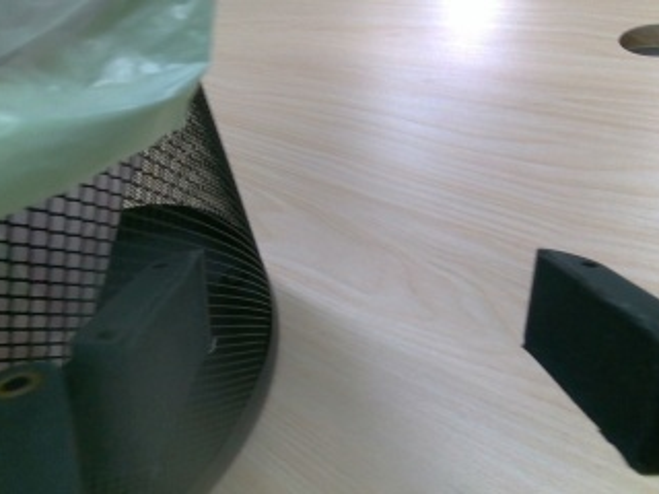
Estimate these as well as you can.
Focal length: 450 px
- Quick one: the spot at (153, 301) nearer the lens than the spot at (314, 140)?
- Yes.
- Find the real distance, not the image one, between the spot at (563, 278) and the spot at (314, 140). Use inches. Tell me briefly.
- Just about 10.0 inches.
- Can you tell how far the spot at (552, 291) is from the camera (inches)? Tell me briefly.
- Roughly 3.4 inches from the viewpoint.
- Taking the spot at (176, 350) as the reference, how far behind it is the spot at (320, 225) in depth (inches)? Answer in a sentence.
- The gap is 7.1 inches.
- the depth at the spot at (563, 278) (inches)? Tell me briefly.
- About 3.3 inches from the camera.
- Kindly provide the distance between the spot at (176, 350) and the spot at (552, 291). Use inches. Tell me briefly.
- Roughly 2.8 inches.
